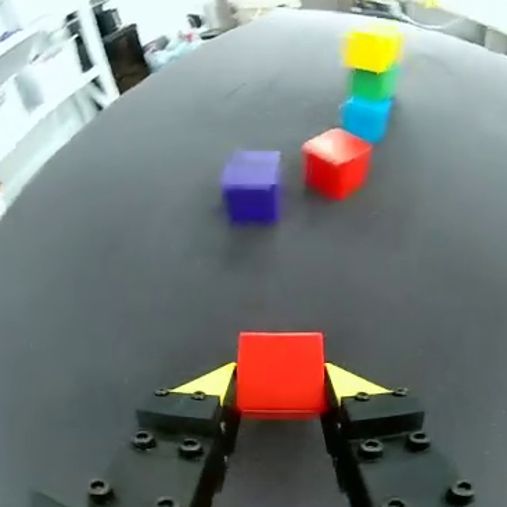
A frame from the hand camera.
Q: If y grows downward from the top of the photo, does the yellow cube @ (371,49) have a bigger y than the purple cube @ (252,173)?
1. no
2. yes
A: 1
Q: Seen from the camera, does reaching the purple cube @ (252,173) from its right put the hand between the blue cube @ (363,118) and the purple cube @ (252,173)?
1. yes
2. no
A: 1
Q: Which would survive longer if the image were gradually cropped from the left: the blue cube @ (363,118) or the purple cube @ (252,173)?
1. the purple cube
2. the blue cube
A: 2
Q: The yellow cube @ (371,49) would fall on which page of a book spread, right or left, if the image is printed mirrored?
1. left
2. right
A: 1
